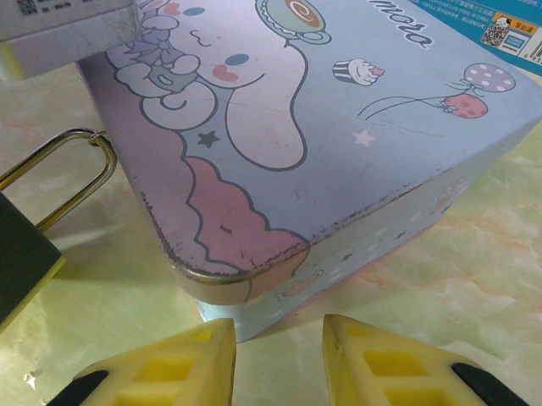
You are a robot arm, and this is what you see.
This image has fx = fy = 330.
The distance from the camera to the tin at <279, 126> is 9.2 centimeters.
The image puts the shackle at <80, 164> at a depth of 17.3 centimeters.
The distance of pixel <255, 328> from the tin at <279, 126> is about 7.2 centimeters.
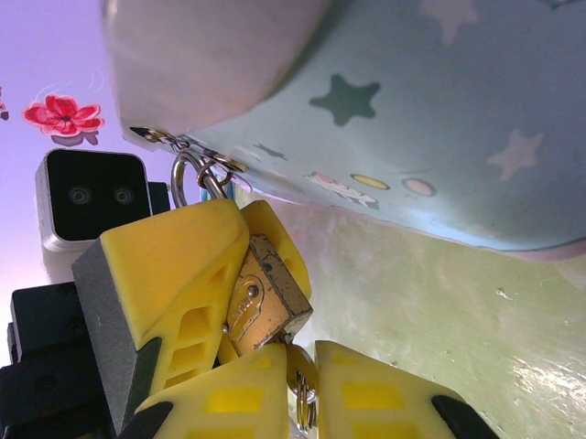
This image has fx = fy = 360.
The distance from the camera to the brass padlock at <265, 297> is 8.8 centimeters.
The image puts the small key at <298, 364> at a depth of 8.6 centimeters.
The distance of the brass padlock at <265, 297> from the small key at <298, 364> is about 1.8 centimeters.
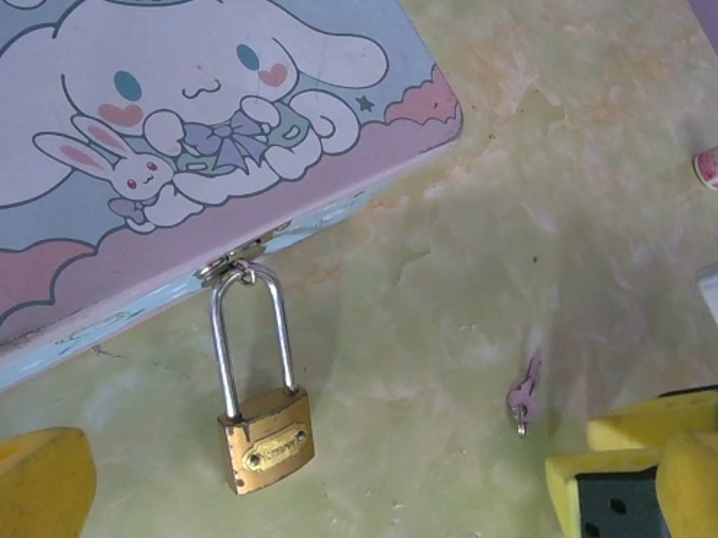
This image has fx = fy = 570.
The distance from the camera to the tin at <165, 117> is 13.7 centimeters.
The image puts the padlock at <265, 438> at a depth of 18.2 centimeters.
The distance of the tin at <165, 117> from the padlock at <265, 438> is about 10.2 centimeters.
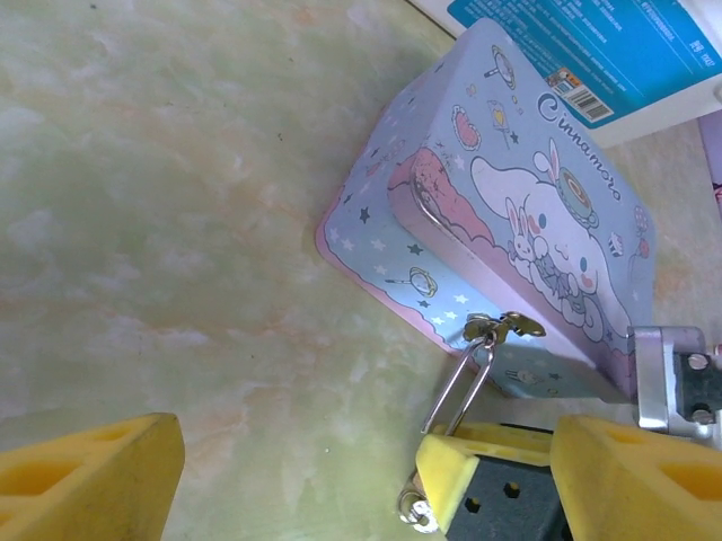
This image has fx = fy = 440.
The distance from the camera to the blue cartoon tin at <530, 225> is 19.7 centimeters.
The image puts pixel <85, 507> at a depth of 6.3 centimeters.
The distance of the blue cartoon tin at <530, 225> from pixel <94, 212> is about 17.8 centimeters.
